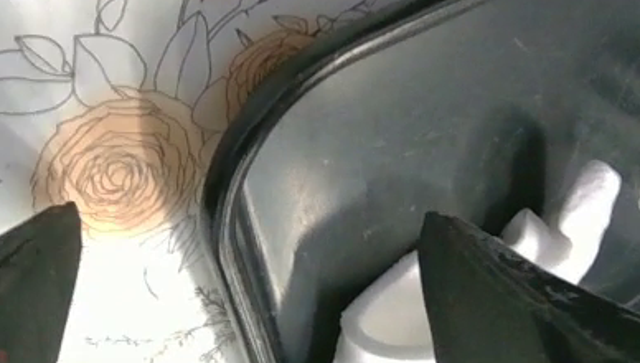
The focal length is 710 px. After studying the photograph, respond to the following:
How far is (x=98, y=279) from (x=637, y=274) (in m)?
0.256

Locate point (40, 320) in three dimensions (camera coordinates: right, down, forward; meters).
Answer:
(-0.048, 0.024, 0.120)

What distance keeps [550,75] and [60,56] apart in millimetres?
144

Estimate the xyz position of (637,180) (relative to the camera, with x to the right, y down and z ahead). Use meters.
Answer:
(0.121, -0.001, 0.280)

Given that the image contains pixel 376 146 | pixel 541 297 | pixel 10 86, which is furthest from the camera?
pixel 376 146

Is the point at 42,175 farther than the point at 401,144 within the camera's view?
No

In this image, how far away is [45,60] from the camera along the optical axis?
13.0 cm

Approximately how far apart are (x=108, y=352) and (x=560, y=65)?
0.152 meters

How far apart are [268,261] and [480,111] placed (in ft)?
0.244

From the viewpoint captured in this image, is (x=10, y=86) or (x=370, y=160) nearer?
(x=10, y=86)

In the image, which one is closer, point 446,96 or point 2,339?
point 2,339

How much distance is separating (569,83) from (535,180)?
0.036 meters

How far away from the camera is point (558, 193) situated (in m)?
0.254

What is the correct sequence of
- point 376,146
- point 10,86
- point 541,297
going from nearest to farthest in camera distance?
point 541,297, point 10,86, point 376,146

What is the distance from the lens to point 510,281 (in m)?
0.104

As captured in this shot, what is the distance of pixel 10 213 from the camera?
0.475 ft

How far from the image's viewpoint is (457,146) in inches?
8.26

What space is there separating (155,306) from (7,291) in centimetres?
8.1

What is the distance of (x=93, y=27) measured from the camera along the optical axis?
0.131m

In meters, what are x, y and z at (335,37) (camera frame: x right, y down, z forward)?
(0.003, -0.031, 0.150)

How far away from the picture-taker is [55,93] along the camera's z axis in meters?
0.135

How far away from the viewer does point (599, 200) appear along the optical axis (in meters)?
0.224

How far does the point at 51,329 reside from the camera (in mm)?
127
